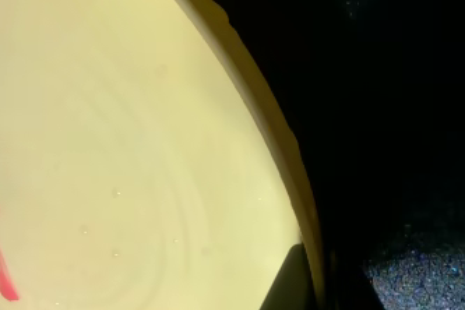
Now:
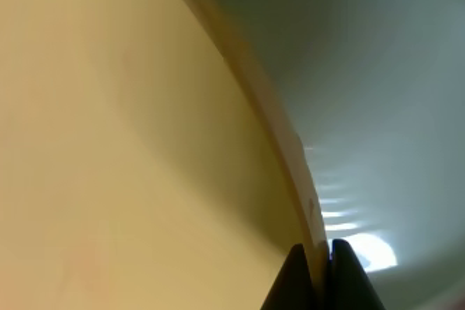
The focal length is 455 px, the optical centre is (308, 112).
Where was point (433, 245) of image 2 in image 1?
out of view
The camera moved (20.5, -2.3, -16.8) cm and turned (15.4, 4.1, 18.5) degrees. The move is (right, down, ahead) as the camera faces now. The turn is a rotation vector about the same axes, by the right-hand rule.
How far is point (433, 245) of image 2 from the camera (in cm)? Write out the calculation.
Match in image 1: out of view, so can't triangulate
Depth by eye ≈ 21.5 cm
